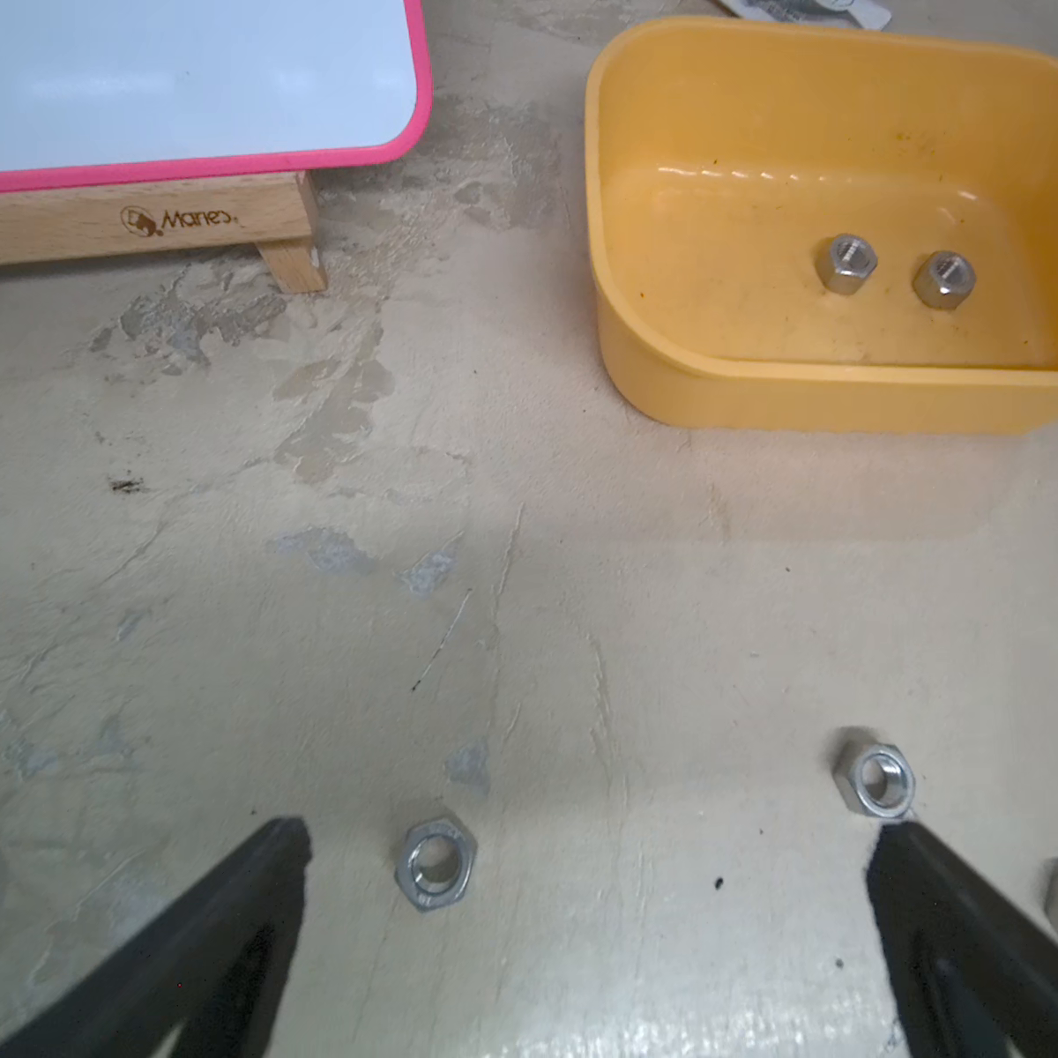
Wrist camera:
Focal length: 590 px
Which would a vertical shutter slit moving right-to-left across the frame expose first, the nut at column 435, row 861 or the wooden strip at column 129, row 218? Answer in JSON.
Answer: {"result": "the nut"}
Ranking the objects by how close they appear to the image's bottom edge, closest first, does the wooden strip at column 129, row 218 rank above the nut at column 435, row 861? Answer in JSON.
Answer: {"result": "no"}
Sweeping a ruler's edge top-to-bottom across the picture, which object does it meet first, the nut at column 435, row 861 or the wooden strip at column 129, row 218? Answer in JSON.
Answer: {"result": "the wooden strip"}
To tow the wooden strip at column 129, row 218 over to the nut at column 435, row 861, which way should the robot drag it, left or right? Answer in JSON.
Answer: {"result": "right"}
